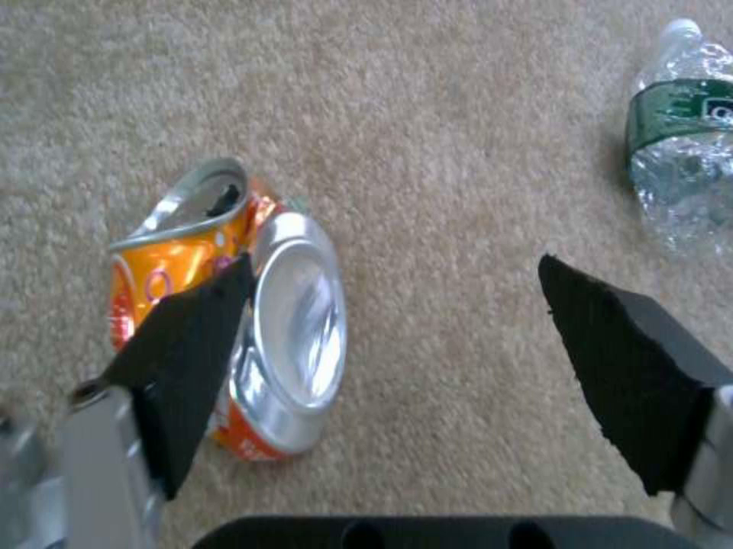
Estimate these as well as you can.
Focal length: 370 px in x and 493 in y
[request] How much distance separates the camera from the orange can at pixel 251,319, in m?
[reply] The camera is 0.12 m from the orange can at pixel 251,319.
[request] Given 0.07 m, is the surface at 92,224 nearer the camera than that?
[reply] No.
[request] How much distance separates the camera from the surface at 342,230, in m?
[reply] That's 0.17 m.
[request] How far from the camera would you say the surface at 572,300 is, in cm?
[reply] It's about 11 cm away.
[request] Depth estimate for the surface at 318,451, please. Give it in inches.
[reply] That's 5 in.
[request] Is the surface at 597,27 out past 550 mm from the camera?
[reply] No.
